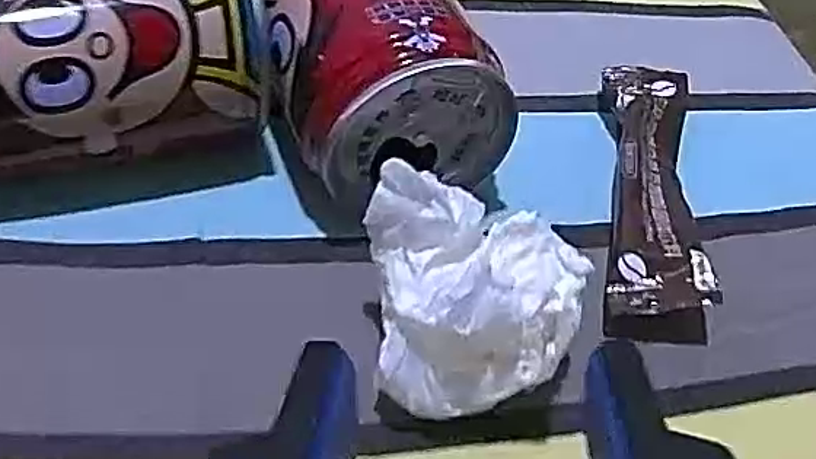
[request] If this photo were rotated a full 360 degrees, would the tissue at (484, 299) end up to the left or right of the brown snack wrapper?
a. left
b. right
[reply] a
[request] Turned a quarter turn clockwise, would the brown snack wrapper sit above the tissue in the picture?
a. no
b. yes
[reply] a
